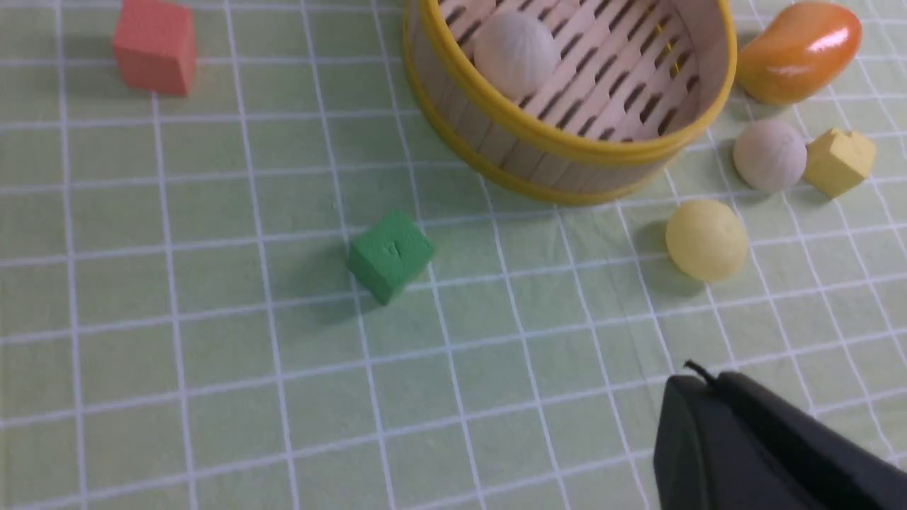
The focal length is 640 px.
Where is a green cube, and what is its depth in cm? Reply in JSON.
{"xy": [392, 252], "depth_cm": 35.3}
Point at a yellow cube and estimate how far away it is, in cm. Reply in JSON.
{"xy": [839, 151], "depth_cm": 47.8}
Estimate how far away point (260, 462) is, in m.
0.33
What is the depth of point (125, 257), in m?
0.35
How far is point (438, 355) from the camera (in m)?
0.38
